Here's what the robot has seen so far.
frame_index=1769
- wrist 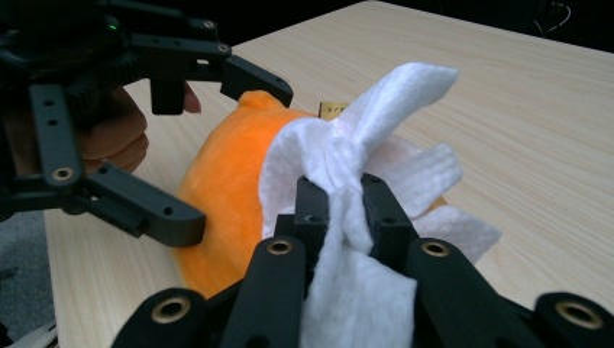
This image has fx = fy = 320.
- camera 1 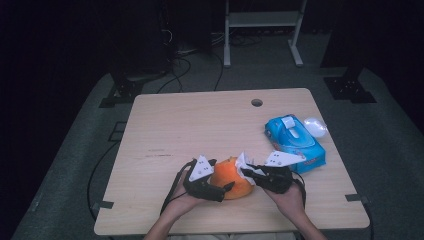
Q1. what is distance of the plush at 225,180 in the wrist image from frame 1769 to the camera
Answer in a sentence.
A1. I'd say 11.5 centimetres.

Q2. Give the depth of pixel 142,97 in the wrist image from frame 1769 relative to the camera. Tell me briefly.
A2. Estimated at 41.7 centimetres.

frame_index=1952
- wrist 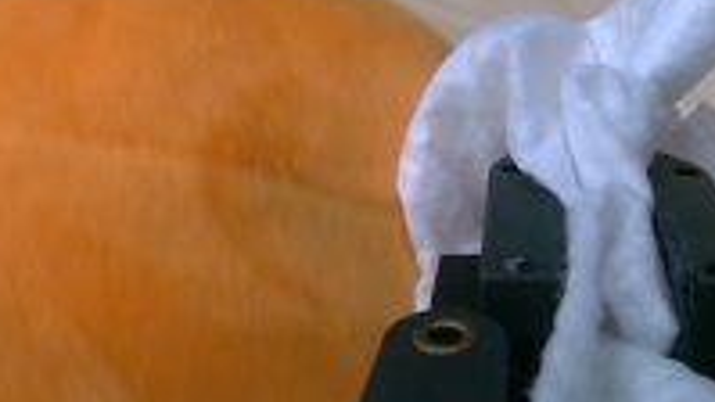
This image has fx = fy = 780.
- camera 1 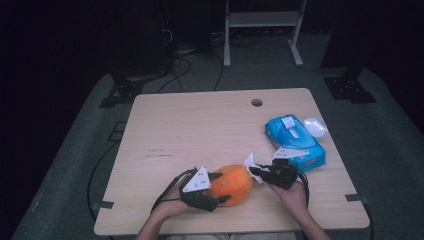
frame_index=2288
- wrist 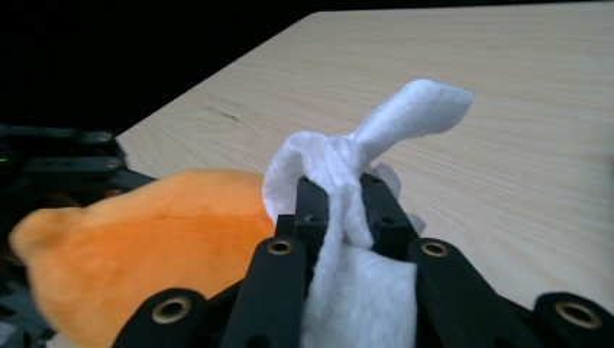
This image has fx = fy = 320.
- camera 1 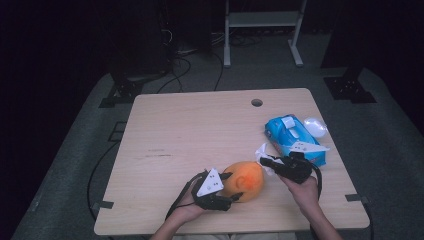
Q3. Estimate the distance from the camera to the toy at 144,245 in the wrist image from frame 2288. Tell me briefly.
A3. Estimated at 10.4 centimetres.

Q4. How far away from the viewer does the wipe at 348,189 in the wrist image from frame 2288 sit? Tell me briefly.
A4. 8.9 centimetres, roughly.

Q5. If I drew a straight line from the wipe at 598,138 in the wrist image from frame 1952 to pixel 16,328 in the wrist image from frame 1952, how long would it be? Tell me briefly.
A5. approx 8.7 centimetres

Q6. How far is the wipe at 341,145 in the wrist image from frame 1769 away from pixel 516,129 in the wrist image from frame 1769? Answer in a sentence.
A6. The distance is about 26.8 centimetres.

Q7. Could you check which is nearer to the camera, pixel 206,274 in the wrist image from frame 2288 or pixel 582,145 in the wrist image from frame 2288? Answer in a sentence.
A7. Pixel 206,274 in the wrist image from frame 2288 is closer to the camera.

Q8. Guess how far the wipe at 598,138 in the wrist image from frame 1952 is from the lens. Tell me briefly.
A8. 9.2 centimetres from the camera.

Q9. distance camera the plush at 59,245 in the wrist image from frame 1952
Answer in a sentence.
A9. I'd estimate 12.3 centimetres.

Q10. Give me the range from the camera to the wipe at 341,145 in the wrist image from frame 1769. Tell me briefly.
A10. 9.8 centimetres, roughly.

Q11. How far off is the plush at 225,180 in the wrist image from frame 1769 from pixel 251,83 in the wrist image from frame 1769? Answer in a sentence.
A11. My estimate is 8.3 centimetres.

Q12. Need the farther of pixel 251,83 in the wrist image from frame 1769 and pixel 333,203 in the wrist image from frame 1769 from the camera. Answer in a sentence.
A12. The more distant is pixel 251,83 in the wrist image from frame 1769.

